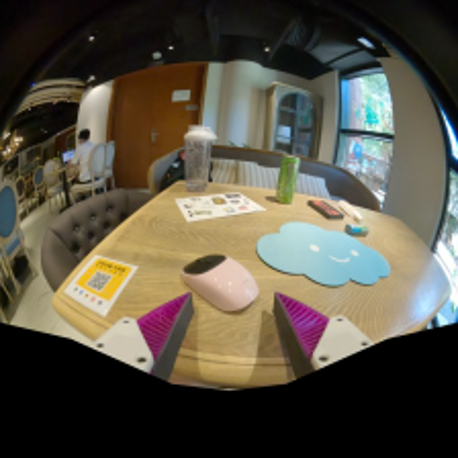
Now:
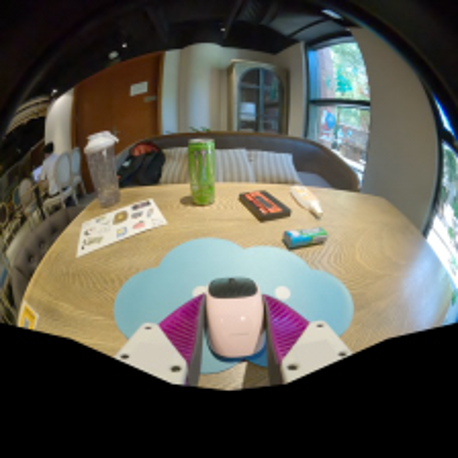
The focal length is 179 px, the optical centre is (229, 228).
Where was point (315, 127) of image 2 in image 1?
[344, 156]
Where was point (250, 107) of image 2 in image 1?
[286, 130]
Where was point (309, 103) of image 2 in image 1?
[340, 132]
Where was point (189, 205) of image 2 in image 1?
[274, 202]
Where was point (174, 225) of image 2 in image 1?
[273, 212]
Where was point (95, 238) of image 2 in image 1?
[202, 210]
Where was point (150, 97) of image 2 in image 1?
[192, 106]
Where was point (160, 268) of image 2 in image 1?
[281, 234]
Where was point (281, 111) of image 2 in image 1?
[313, 137]
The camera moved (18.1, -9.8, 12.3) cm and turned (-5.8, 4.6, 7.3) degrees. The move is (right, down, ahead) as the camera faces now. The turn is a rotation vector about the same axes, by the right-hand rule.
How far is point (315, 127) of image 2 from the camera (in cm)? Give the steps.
Same point in image 1: (344, 156)
Lens distortion: too large to triangulate
Depth by eye ≈ 195.4 cm
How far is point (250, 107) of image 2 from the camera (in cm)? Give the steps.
Same point in image 1: (286, 130)
Lens distortion: too large to triangulate
Depth by eye ≈ 211.2 cm
